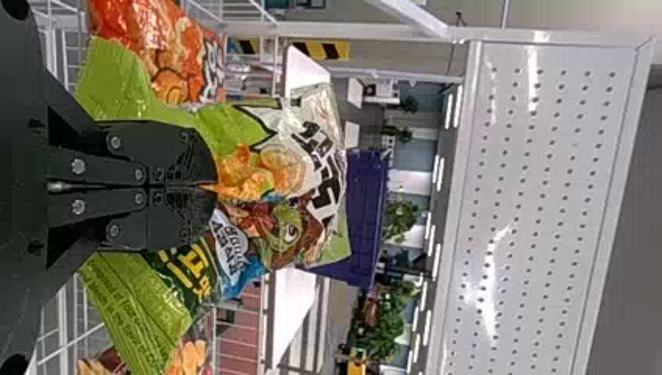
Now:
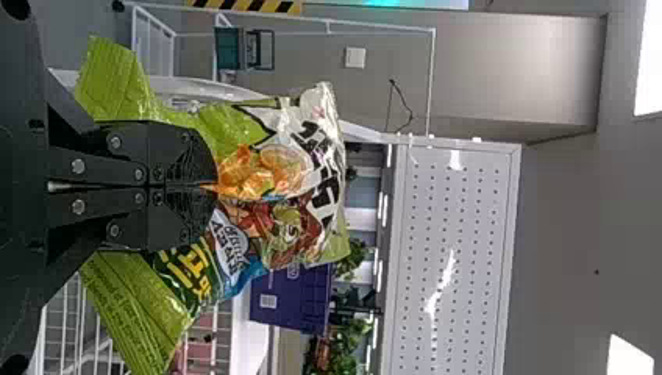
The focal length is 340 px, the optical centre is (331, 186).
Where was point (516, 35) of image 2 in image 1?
out of view
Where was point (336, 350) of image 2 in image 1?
[384, 309]
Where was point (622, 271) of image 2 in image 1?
out of view
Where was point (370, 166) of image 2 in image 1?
[426, 127]
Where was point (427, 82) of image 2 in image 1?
[499, 18]
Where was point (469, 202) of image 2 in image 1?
[565, 118]
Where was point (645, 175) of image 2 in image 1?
out of view
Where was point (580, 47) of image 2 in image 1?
out of view
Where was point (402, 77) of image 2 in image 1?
[469, 13]
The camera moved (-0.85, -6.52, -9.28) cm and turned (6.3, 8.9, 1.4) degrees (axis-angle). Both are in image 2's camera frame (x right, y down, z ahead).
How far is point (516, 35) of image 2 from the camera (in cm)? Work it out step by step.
Match in image 1: out of view, so can't triangulate
Estimated depth ~ 208.4 cm
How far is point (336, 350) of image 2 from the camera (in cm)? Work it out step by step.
Match in image 1: (384, 309)
Lens distortion: small
With the camera's turn undone = (384, 309) rotated by (-6.3, -8.9, -1.4) degrees = (335, 351)
Parallax in x = 335 - 336 = -1 px, too small to triangulate
Estimated depth ~ 790.8 cm
